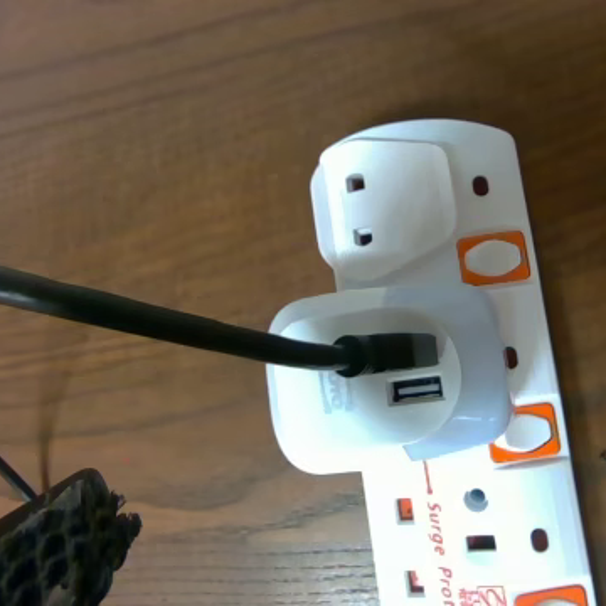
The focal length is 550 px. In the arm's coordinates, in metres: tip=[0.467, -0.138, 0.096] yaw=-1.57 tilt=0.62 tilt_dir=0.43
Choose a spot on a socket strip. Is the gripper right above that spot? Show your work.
Socket strip: at (475, 515)
Spot straight below the gripper: (418, 459)
Error right in the image ≈ 0.011 m
Error up in the image ≈ -0.021 m
Image right, in the arm's axes = (cos(yaw), sin(yaw)) = (cos(-1.57), sin(-1.57)) = (0.001, -1.000)
Image up, in the arm's axes = (-sin(yaw), cos(yaw)) = (1.000, 0.001)
Move = error right × image right + error up × image up = 0.011 × (0.001, -1.000) + (-0.021) × (1.000, 0.001) = (-0.021, -0.011) m
Goal = tip + move = (0.467, -0.138) + (-0.021, -0.011) = (0.446, -0.149) m
Distance to move = √((-0.021)² + (-0.011)²) = 0.024 m
Lined up (within 0.02 m)? 0.024 ≥ 0.02, so no
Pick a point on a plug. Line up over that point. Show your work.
Plug: at (359, 421)
Spot straight below the gripper: (418, 459)
Error right in the image ≈ -0.015 m
Error up in the image ≈ 0.009 m
Image right, in the arm's axes = (cos(yaw), sin(yaw)) = (cos(-1.57), sin(-1.57)) = (0.001, -1.000)
Image up, in the arm's axes = (-sin(yaw), cos(yaw)) = (1.000, 0.001)
Move = error right × image right + error up × image up = -0.015 × (0.001, -1.000) + 0.009 × (1.000, 0.001) = (0.009, 0.015) m
Goal = tip + move = (0.467, -0.138) + (0.009, 0.015) = (0.476, -0.123) m
Distance to move = √(0.009² + 0.015²) = 0.017 m
Lined up before moving (within 0.02 m)? 0.017 < 0.02, so yes
